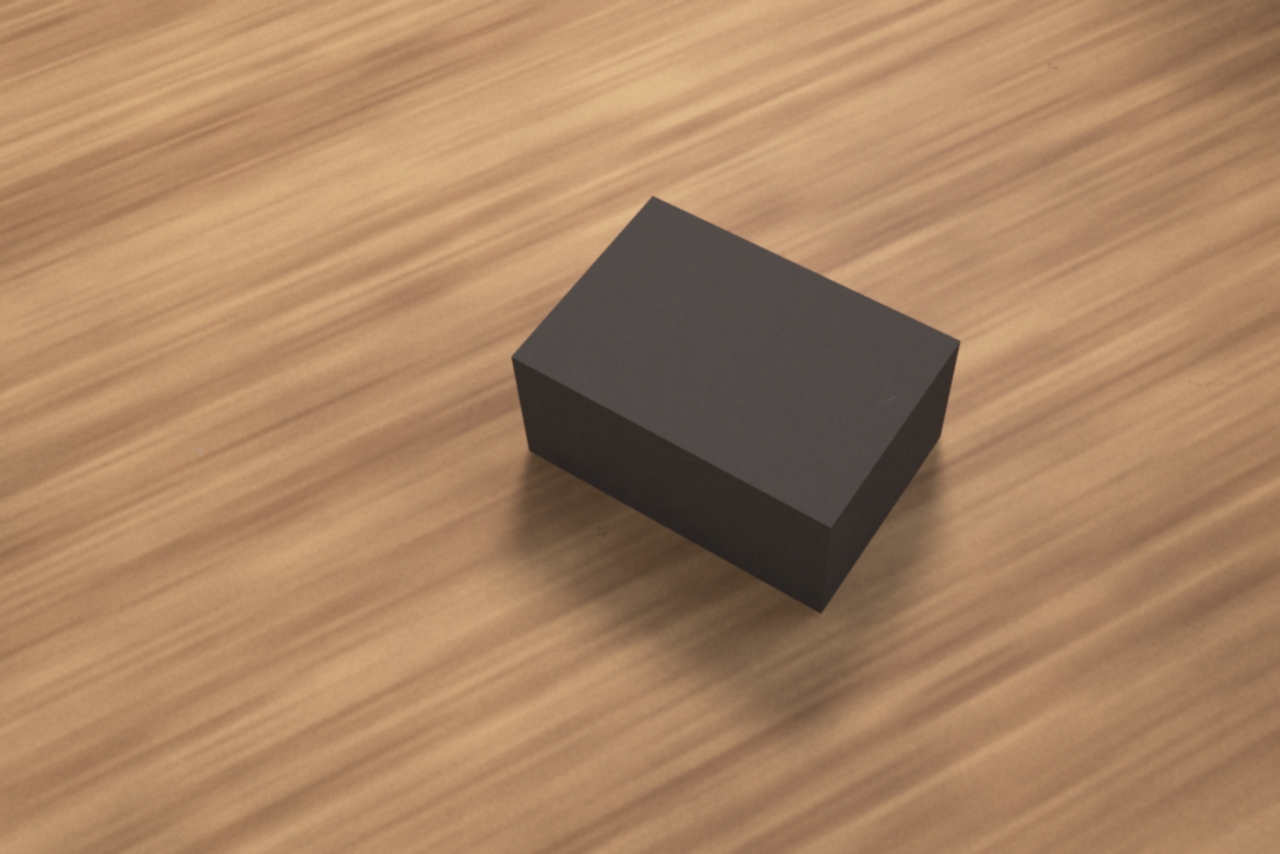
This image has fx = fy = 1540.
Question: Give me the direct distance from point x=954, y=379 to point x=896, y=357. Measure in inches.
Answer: They're about 1.5 inches apart.

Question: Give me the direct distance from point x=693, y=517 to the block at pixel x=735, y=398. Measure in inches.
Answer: They're about 1.0 inches apart.

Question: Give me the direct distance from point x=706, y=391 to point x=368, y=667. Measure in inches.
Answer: They're about 3.0 inches apart.

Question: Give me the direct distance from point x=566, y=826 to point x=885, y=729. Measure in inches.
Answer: They're about 2.2 inches apart.

